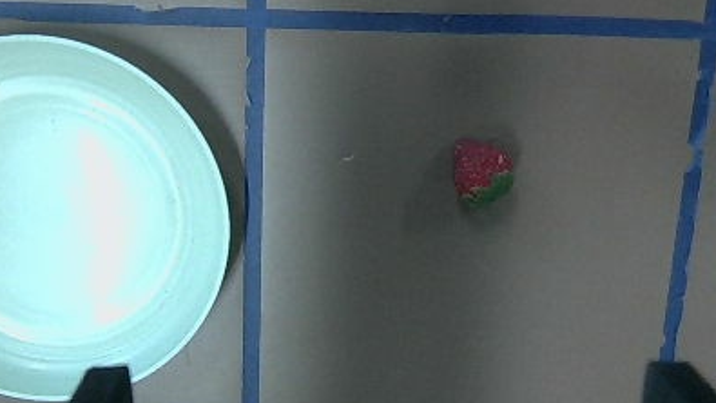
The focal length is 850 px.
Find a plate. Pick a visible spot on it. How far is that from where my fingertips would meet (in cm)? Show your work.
Where the fingertips would meet: at (385, 389), depth: about 15.9 cm
Plate: at (42, 213), depth: about 46.3 cm
Ahead = object depth - fingertip depth = 46.3 - 15.9 = 30.4 cm
Right of the fingertips: about -16.6 cm
Down from the fingertips: about -2.3 cm
Distance = sqrt(ahead^2 + right^2 + down^2) = sqrt(30.4^2 + (-16.6)^2 + (-2.3)^2) = 34.7 cm
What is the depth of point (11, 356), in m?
0.474
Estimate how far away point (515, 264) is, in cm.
47.1
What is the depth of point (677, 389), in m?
0.133
